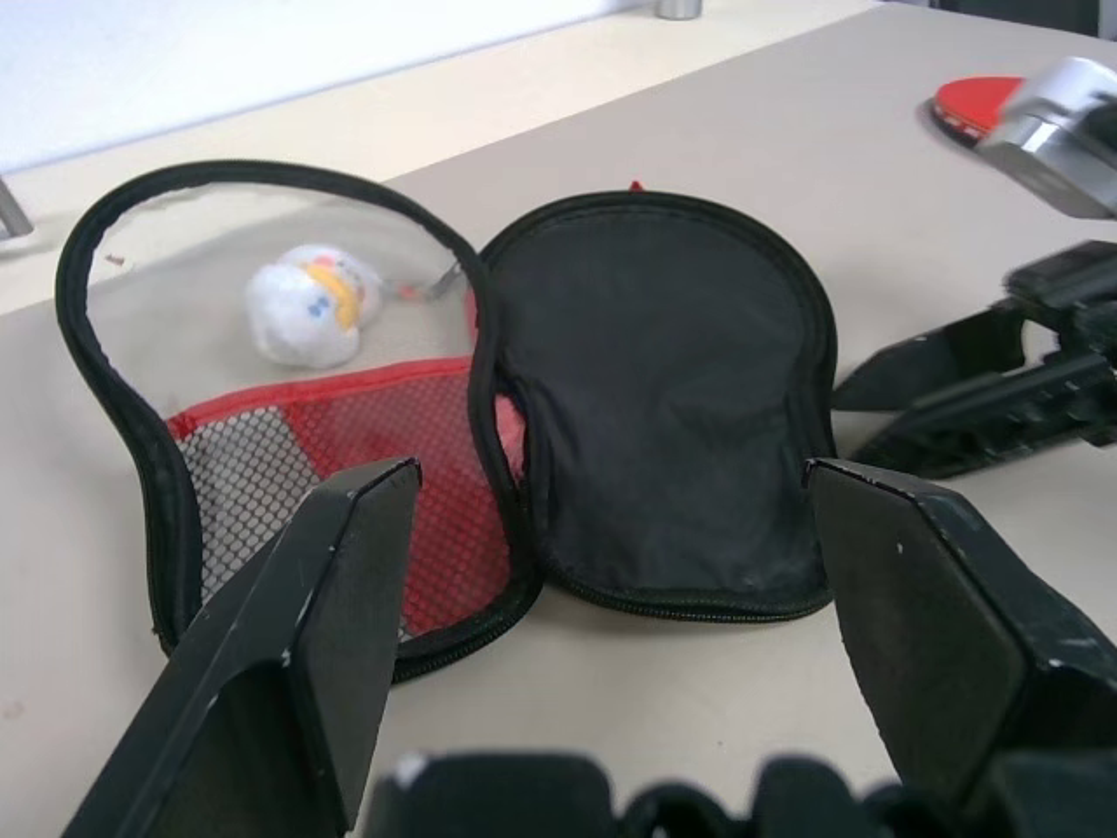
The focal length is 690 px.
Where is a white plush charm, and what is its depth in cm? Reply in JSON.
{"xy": [311, 301], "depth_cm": 29.8}
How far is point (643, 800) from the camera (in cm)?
5.6
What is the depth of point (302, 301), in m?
0.30
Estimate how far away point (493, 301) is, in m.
0.31
